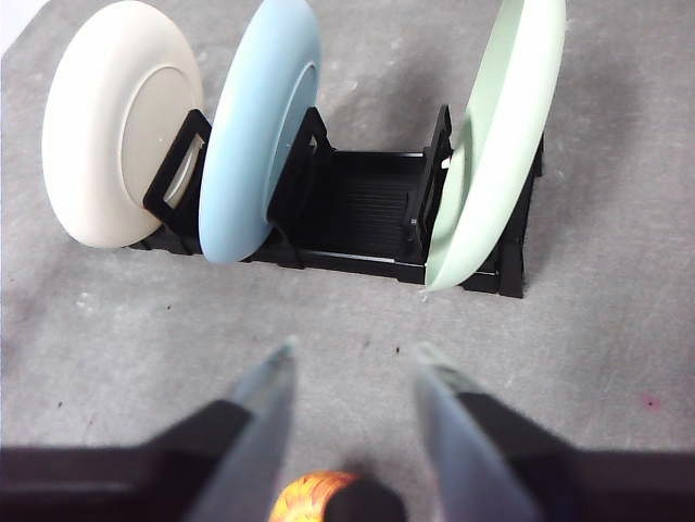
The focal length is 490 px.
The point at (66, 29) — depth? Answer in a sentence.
It's about 79.3 cm away.
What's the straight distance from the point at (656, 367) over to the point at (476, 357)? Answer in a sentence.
That's roughly 10.7 cm.
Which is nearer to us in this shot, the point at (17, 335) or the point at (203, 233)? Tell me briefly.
Should be the point at (203, 233).
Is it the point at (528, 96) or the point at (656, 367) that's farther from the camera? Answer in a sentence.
It's the point at (656, 367).
